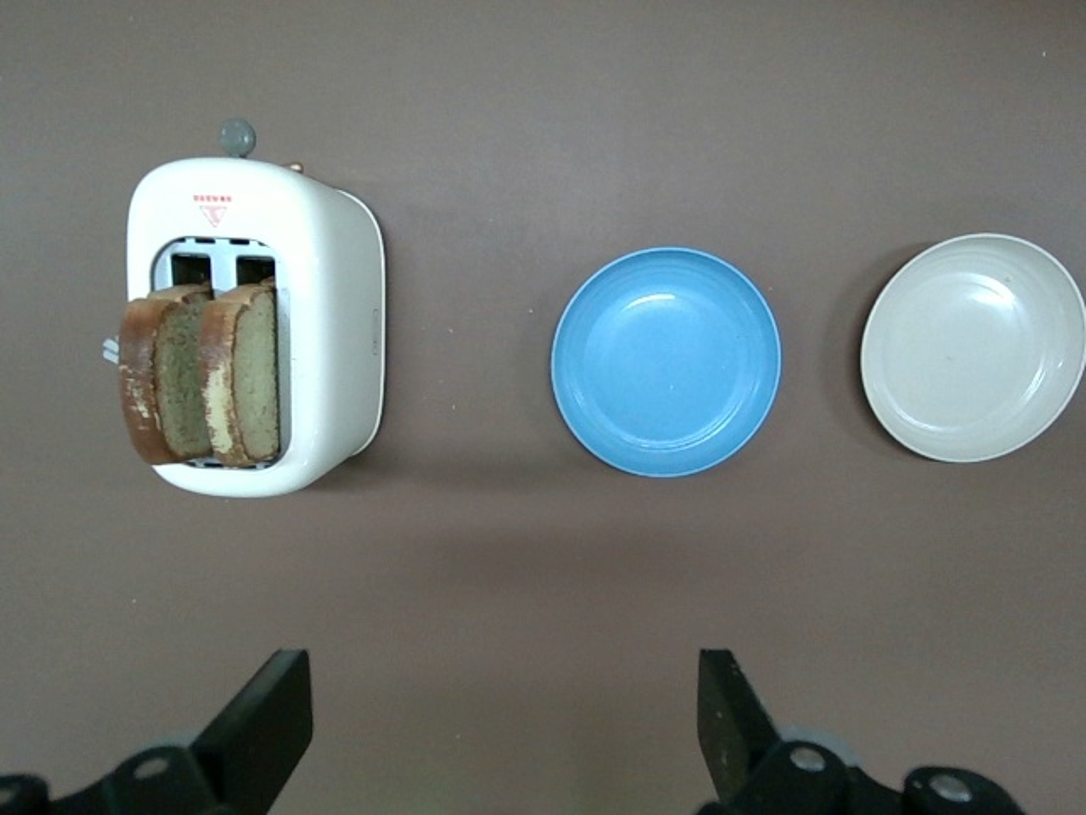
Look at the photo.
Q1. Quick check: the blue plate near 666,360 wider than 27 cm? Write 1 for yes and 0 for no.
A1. 0

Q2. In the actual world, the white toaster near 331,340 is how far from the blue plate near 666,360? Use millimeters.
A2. 287 mm

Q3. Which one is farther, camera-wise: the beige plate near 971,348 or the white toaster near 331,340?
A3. The beige plate

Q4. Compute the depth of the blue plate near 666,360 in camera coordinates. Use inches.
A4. 23.0 in

